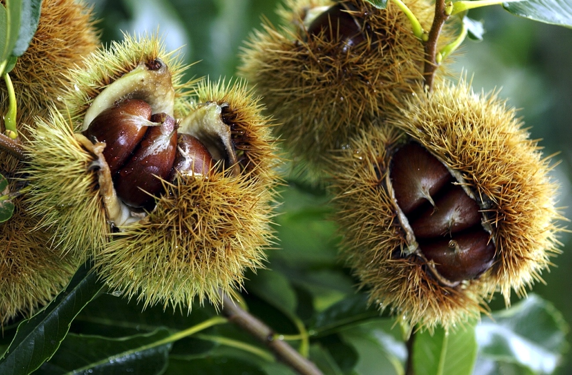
How wide must the gripper open to fit around the spiny husk @ x=482, y=171? I need it in inches. -> Looks like 3.2 inches.
